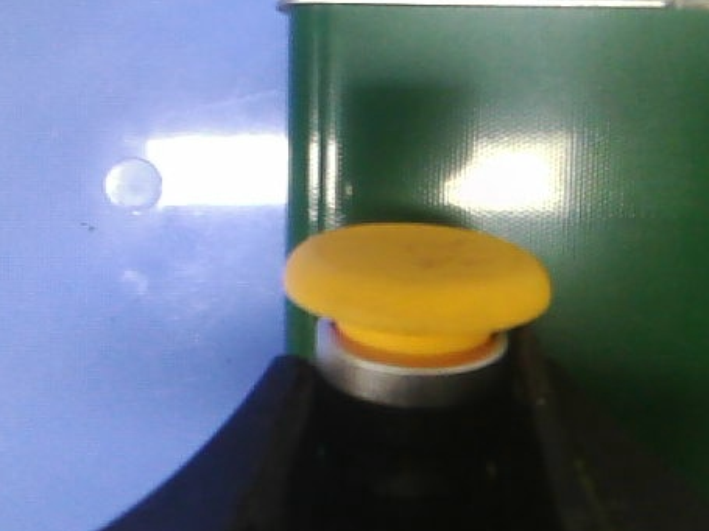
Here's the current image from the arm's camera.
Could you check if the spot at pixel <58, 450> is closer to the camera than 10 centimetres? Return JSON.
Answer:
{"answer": false}
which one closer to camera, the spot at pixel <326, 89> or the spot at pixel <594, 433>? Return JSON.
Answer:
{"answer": "spot at pixel <594, 433>"}
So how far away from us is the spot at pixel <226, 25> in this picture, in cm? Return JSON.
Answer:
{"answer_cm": 20.7}
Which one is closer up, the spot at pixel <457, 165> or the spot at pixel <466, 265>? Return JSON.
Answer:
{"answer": "spot at pixel <466, 265>"}
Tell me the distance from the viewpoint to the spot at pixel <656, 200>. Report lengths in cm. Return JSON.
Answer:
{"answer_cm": 13.8}
